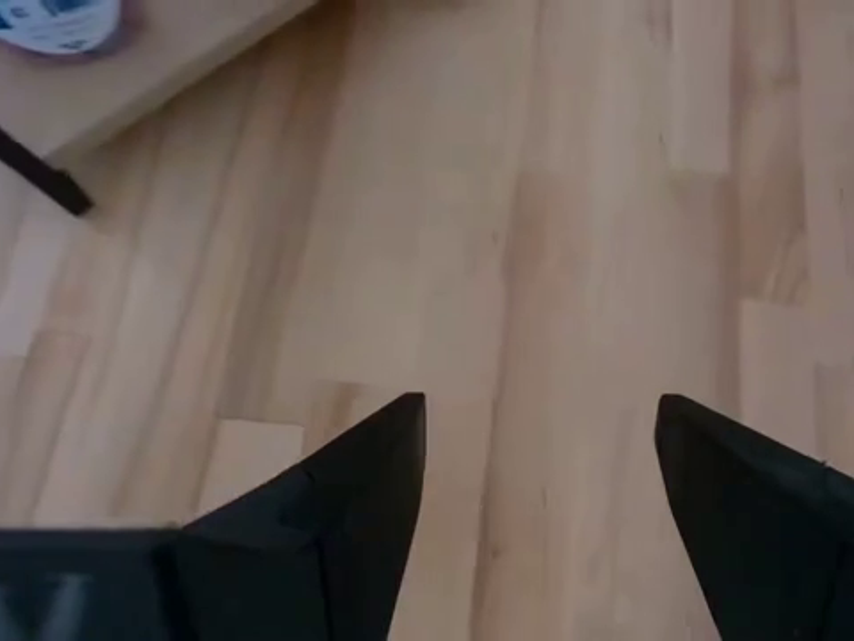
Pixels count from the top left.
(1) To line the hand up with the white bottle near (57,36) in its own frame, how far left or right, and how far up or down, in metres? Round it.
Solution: Left by 0.21 m, up by 0.09 m
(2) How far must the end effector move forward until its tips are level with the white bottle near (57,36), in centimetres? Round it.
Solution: 18 cm
